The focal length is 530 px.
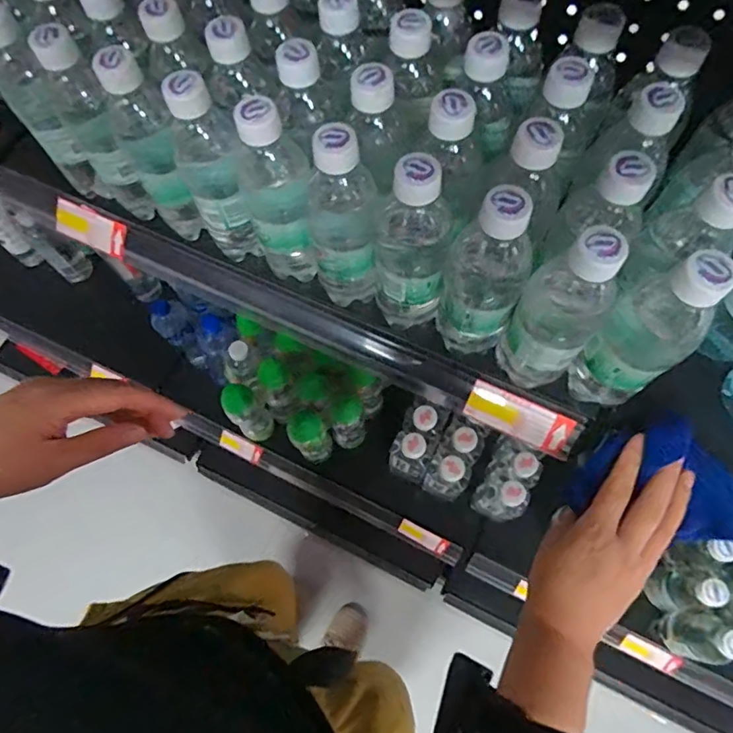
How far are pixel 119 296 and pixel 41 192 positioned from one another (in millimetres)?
815

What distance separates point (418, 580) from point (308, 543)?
0.315 metres

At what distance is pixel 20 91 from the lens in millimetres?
482

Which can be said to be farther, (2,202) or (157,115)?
(2,202)

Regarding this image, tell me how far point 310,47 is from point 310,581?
1.312 metres

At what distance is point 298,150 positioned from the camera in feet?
1.403

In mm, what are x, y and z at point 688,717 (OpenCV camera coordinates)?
(709, 773, 1159)

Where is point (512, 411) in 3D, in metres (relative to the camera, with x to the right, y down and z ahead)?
(0.134, 0.042, 0.483)

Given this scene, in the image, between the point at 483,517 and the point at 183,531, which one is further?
the point at 183,531

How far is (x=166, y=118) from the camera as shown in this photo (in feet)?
1.480

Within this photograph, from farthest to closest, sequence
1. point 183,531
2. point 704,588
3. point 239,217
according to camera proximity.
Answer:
point 183,531, point 704,588, point 239,217

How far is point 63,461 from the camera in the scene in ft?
1.181

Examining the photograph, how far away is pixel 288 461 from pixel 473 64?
85.3cm

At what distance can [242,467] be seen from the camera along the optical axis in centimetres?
143.6

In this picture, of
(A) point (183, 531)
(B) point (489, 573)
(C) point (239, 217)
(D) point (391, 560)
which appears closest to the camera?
(C) point (239, 217)

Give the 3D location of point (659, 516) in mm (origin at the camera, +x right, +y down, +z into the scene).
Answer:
(228, 116, 409)

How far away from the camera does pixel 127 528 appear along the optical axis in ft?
4.692

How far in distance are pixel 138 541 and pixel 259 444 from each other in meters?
0.632

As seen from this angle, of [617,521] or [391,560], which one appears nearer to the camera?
[617,521]

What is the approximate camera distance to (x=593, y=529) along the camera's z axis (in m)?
0.414

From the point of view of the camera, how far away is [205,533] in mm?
1454

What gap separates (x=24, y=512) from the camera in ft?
4.502

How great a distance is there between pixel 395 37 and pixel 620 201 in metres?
0.203
